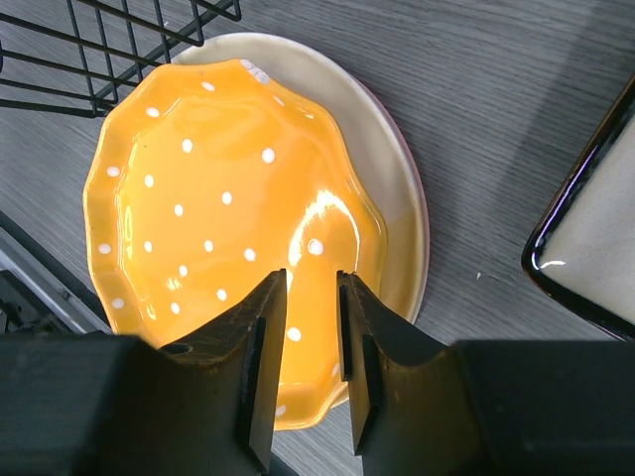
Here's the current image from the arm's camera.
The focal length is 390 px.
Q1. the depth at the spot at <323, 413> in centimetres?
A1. 19

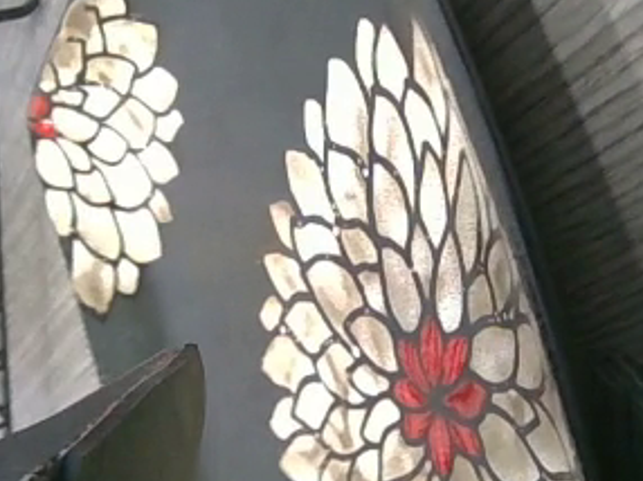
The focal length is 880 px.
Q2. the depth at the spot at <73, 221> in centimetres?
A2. 29

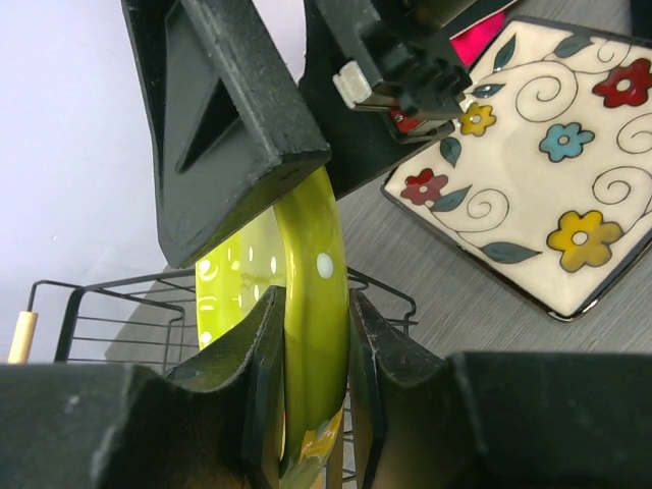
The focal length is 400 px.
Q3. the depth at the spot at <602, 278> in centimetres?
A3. 28

